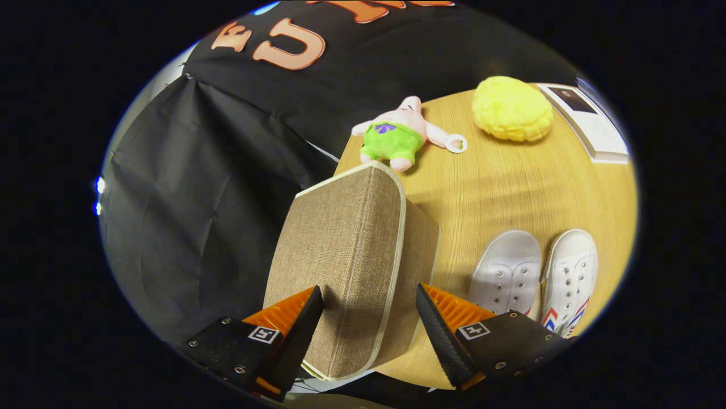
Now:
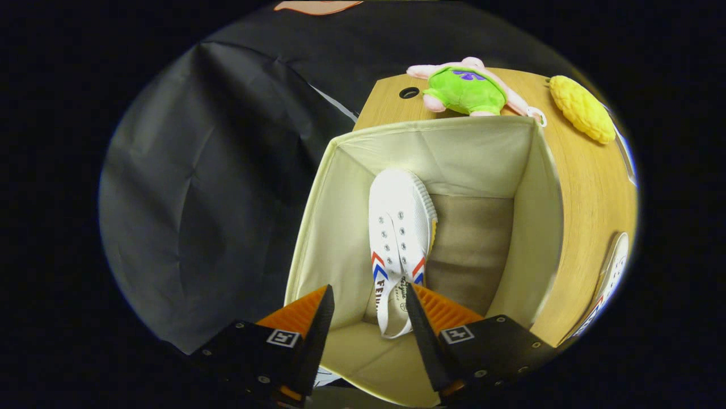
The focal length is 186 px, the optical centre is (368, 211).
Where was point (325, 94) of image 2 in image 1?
[319, 148]
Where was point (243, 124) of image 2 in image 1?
[251, 177]
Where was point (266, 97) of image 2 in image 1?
[268, 152]
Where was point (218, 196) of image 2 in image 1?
[234, 238]
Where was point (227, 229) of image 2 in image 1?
[243, 265]
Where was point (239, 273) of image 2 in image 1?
[254, 302]
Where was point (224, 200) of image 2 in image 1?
[240, 241]
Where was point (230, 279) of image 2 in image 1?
[246, 307]
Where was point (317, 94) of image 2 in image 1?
[312, 148]
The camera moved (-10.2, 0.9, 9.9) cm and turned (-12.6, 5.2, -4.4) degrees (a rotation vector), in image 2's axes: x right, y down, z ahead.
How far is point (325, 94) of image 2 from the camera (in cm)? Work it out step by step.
Same point in image 1: (319, 148)
Lens distortion: too large to triangulate
Depth ≈ 70.9 cm
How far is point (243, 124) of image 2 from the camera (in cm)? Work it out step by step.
Same point in image 1: (251, 177)
Lens distortion: too large to triangulate
Depth ≈ 50.6 cm
